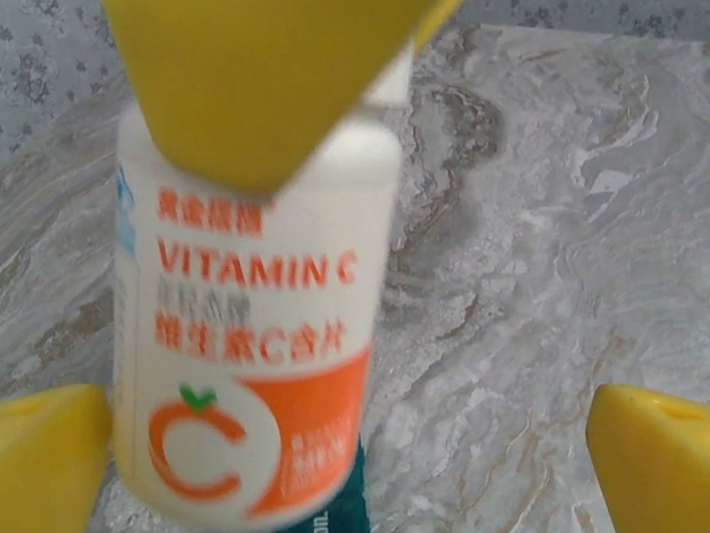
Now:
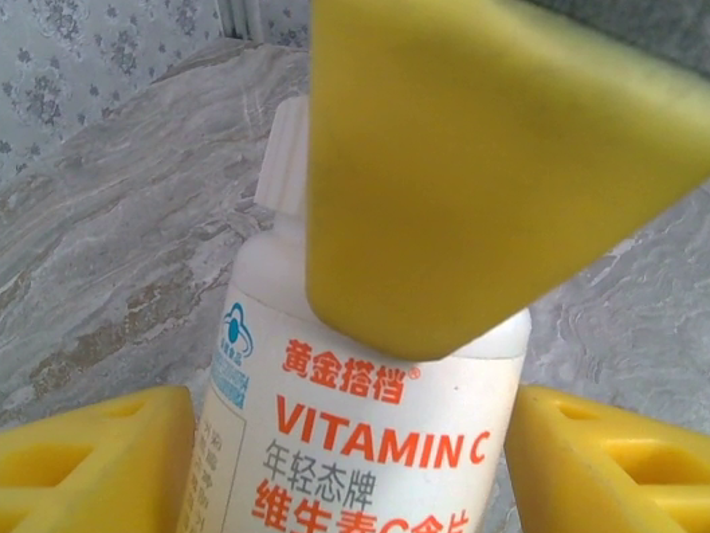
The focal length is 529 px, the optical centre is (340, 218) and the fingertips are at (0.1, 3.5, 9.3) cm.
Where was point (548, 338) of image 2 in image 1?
[545, 277]
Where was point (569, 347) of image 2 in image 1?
[567, 284]
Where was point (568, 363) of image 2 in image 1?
[566, 299]
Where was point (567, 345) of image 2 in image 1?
[564, 282]
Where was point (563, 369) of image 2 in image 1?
[561, 306]
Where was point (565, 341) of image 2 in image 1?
[563, 279]
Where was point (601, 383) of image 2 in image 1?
[600, 317]
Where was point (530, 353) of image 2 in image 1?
[528, 293]
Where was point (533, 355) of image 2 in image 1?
[529, 293]
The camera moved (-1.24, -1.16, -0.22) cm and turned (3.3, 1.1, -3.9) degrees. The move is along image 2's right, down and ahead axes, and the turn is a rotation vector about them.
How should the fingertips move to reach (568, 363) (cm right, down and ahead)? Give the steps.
Same point in image 1: (566, 299)
Lens distortion: small, but there's too little parallax to triangulate reliably
Estimated depth ~ 31.0 cm
Right of the camera ~ 13.5 cm
Down from the camera ~ 8.6 cm
From the fingertips = (right, down, depth) - fingertips = (13.5, 8.6, 31.0) - (0.1, 3.5, 9.3) = (13.4, 5.1, 21.7) cm
Between the fingers? no
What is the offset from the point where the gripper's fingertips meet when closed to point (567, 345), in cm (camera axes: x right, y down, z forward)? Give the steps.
Same point in image 1: (564, 282)
Lens distortion: small
With the camera's turn undone = (564, 282) rotated by (-3.3, -1.1, 3.9) degrees = (548, 327)
Shift in x = 548 - 567 = -19 px
Pixels from centre = 548 - 340 = 208 px
Depth = (focal length * move right - pixels from centre * move ahead) / shift = (529 * (-1.24) - 208 * (-0.22)) / (-19) = (-655.96 - (-45.76)) / (-19) = -610.2 / (-19) = 32.1 cm
Right of the camera ~ 13.9 cm
Down from the camera ~ 7.8 cm
From the fingertips = (right, down, depth) - fingertips = (13.9, 7.8, 32.1) - (0.1, 3.5, 9.3) = (13.8, 4.3, 22.8) cm
Between the fingers? no
